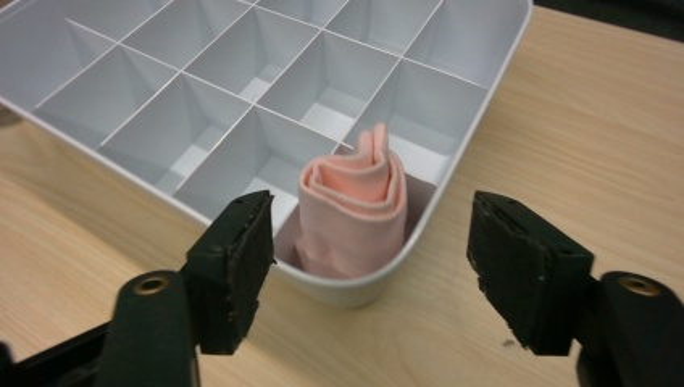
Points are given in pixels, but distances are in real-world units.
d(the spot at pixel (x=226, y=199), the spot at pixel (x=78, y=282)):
0.11 meters
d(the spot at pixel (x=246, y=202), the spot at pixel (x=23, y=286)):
0.23 meters
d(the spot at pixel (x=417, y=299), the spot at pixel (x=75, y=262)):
0.22 meters
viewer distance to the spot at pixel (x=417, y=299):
0.21 meters
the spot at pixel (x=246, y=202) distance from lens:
0.09 meters
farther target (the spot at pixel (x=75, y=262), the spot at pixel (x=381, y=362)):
the spot at pixel (x=75, y=262)
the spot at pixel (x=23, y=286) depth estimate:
0.22 meters
